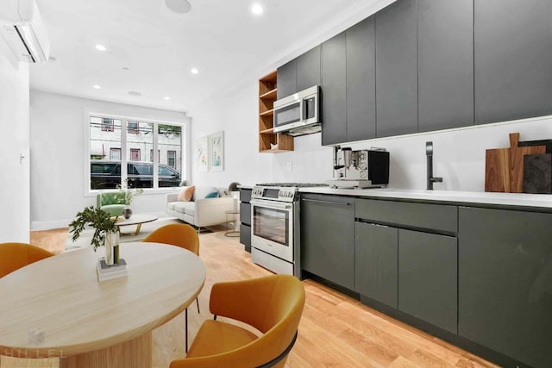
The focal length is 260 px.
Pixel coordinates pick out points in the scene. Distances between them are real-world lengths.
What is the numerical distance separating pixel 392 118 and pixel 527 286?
1504mm

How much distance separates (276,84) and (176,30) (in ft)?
4.89

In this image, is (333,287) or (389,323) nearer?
(389,323)

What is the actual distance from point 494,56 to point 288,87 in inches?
86.7

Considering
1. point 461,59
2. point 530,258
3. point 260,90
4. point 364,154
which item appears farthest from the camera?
point 260,90

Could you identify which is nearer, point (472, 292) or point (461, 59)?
point (472, 292)

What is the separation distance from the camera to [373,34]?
2453 mm

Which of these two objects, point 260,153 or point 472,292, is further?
point 260,153

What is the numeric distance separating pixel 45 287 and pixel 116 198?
17.5 ft

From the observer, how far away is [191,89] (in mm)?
5344

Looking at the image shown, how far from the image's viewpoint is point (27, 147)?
346 cm

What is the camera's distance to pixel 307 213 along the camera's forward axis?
106 inches

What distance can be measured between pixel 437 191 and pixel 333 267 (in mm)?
1101

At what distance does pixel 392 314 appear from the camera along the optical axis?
2039 mm

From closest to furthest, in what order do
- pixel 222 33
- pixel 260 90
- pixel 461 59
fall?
pixel 461 59, pixel 222 33, pixel 260 90

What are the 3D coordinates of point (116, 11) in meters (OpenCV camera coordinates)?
(-1.73, -1.87, 2.82)

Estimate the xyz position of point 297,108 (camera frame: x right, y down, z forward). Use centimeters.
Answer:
(26, -94, 323)

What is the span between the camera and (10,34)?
2.38 m

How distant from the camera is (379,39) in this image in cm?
241

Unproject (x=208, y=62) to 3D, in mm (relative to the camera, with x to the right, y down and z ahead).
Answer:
(-1063, -1910, 4086)

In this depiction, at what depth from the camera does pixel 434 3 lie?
2.02m

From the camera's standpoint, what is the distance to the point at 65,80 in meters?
4.82

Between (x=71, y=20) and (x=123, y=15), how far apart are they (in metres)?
0.67
